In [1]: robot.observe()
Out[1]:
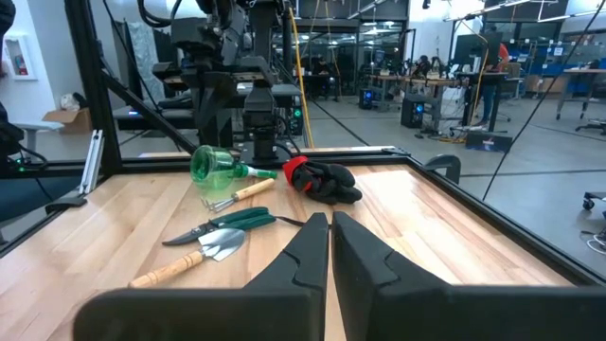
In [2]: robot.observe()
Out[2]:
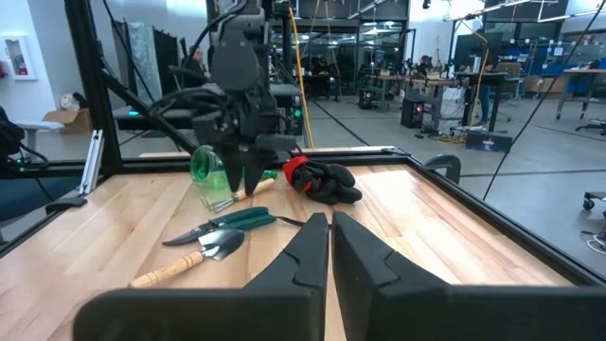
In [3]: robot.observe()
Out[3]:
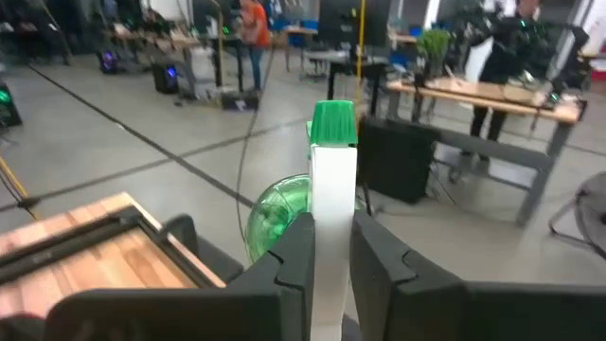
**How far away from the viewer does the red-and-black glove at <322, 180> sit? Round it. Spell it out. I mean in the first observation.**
Twenty-three inches.

